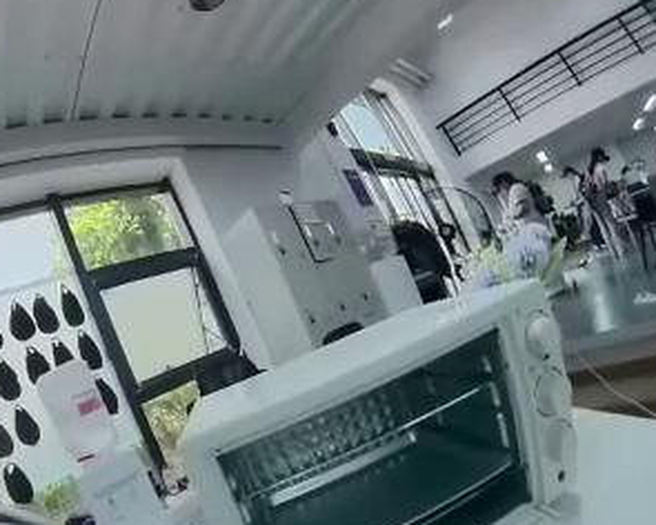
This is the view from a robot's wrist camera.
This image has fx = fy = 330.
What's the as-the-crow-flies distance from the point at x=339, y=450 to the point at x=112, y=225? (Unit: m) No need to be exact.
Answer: about 2.4 m
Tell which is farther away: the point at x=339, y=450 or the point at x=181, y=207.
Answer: the point at x=181, y=207
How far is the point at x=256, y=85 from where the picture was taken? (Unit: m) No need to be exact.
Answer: about 2.8 m
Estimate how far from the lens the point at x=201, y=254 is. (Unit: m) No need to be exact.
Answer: about 2.5 m
